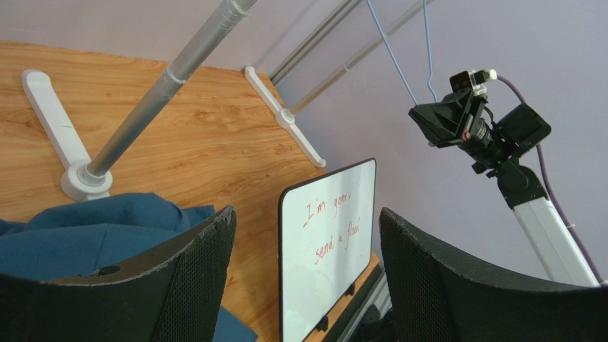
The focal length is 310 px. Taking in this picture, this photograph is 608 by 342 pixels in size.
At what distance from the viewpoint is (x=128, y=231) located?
353 millimetres

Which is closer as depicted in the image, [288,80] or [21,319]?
[21,319]

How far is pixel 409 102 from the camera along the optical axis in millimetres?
856

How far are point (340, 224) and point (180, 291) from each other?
0.570 metres

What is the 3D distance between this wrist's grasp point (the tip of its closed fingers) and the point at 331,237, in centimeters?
47.7

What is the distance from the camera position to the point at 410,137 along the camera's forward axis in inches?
34.44

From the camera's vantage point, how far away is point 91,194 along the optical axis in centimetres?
43.0

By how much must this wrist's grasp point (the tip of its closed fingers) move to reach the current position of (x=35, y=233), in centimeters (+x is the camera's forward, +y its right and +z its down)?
(16.1, -27.7, 4.2)

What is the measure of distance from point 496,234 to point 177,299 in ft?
2.971

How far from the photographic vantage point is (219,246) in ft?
0.406

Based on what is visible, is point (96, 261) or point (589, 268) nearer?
point (96, 261)

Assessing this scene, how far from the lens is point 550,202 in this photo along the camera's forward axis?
1.603 feet

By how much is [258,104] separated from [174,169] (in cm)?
38.9

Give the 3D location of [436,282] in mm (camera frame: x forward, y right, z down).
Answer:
(83, 35, 30)

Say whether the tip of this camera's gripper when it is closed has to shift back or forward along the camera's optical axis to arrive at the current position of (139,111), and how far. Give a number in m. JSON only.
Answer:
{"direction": "forward", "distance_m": 0.206}

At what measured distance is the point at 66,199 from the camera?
0.424 meters

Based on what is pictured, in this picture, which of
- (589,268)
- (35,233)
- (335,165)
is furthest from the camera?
(335,165)

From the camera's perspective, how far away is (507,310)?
0.054 m

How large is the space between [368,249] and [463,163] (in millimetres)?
342

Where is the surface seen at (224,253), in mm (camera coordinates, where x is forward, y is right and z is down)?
(130, -36, 34)

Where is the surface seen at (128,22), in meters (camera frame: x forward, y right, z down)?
(0.564, -0.332, -0.280)

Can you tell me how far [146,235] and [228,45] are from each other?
58.4 cm

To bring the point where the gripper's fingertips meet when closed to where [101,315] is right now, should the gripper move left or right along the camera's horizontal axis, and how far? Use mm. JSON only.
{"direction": "left", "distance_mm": 36}

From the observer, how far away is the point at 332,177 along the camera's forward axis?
58.6 cm

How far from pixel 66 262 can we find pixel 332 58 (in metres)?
0.840

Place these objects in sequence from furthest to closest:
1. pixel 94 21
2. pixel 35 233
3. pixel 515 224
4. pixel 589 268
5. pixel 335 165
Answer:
pixel 335 165 → pixel 515 224 → pixel 94 21 → pixel 589 268 → pixel 35 233

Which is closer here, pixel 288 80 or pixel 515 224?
pixel 515 224
